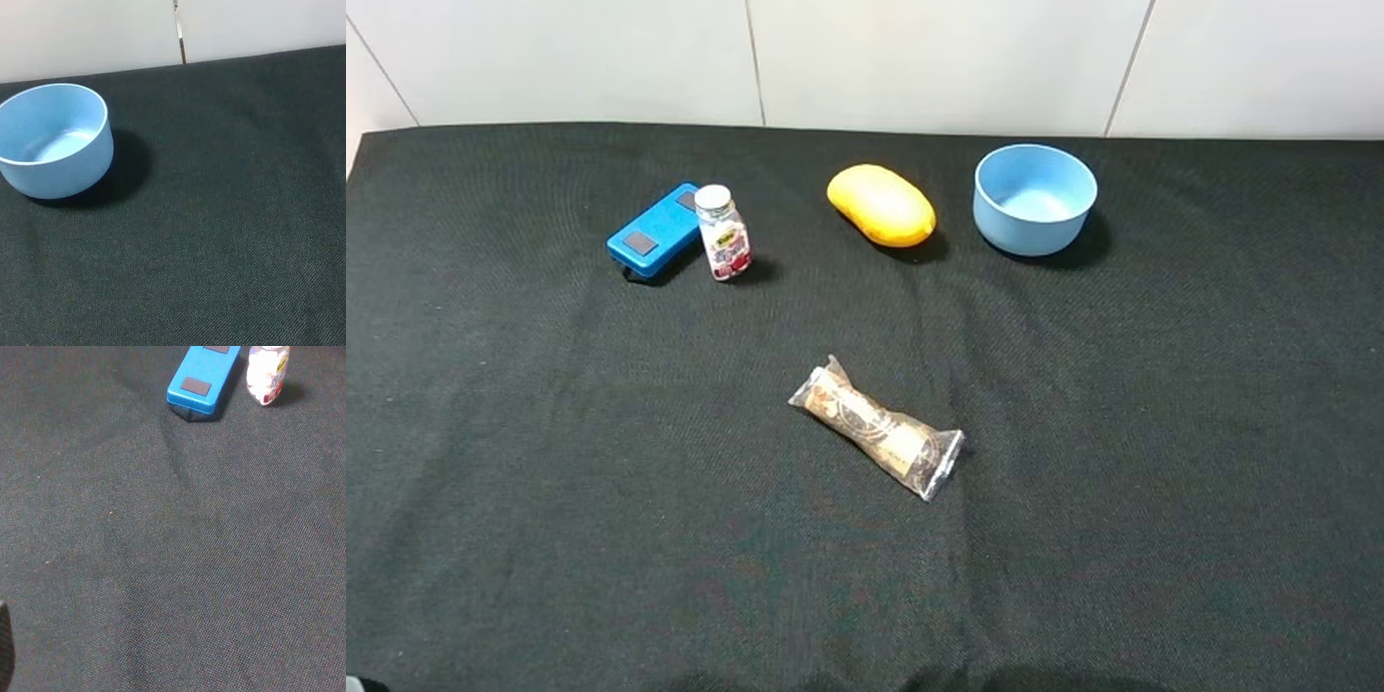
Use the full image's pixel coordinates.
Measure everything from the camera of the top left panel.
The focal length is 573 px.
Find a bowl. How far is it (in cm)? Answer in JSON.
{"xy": [56, 173], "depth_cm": 47.8}
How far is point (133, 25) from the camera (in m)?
0.616
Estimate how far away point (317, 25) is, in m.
0.630
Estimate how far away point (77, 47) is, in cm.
63.1
